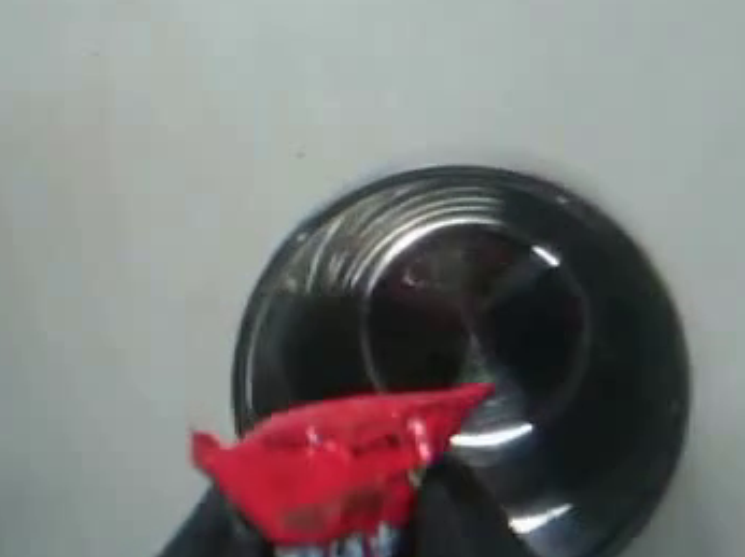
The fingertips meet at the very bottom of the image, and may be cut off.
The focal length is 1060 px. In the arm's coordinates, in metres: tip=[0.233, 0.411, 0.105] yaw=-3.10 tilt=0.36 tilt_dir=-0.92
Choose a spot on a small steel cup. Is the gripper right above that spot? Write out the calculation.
Small steel cup: pixel (530, 321)
Spot straight below the gripper: (350, 534)
Gap right in the image ≈ 0.016 m
Gap up in the image ≈ 0.011 m
Image right, in the arm's axes = (cos(yaw), sin(yaw)) = (cos(-3.10), sin(-3.10)) = (-0.999, -0.042)
Image up, in the arm's axes = (-sin(yaw), cos(yaw)) = (0.042, -0.999)
Move = gap right × image right + gap up × image up = 0.016 × (-0.999, -0.042) + 0.011 × (0.042, -0.999) = (-0.016, -0.012) m
Goal = tip + move = (0.233, 0.411) + (-0.016, -0.012) = (0.217, 0.399) m
Distance to move = √((-0.016)² + (-0.012)²) = 0.02000 m
Lined up (within 0.02 m)? 0.02000 ≥ 0.02, so no
